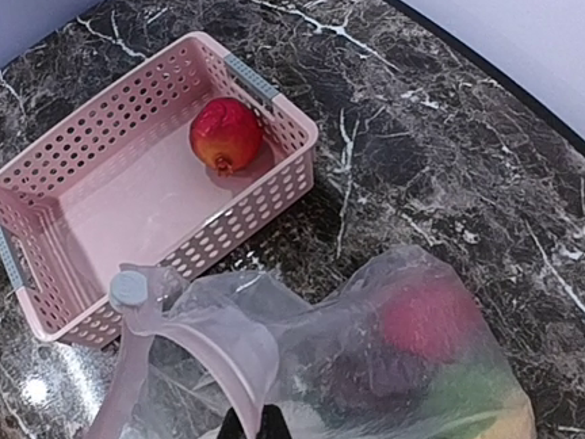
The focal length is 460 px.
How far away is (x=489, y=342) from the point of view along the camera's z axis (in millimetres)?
328

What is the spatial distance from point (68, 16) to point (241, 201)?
22.58 inches

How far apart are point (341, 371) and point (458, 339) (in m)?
0.094

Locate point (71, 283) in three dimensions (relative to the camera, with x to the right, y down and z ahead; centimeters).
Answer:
(-22.4, 6.8, 43.3)

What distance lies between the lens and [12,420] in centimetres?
37.8

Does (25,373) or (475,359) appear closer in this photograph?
(475,359)

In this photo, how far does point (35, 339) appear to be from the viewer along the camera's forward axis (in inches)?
16.35

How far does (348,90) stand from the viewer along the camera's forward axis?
50.6 centimetres

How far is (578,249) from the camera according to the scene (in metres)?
0.390

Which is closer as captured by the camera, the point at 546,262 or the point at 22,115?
the point at 546,262

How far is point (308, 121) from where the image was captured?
388mm

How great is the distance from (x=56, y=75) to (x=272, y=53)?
1.067ft

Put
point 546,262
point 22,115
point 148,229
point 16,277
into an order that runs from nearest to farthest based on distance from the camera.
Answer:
point 16,277 → point 546,262 → point 148,229 → point 22,115

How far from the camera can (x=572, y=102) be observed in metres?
0.442

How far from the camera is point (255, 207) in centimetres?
39.8

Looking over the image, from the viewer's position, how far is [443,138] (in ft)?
1.518

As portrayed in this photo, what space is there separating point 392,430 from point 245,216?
0.693 ft

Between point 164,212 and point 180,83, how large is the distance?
0.151 m

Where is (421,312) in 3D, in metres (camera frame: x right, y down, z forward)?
(0.096, 0.069, 0.332)

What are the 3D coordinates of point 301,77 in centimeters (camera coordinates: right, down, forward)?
(1.1, -16.4, 52.2)

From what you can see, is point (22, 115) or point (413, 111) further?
point (22, 115)

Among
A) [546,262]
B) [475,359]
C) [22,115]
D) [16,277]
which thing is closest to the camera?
[475,359]

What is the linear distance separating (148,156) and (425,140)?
0.301 m
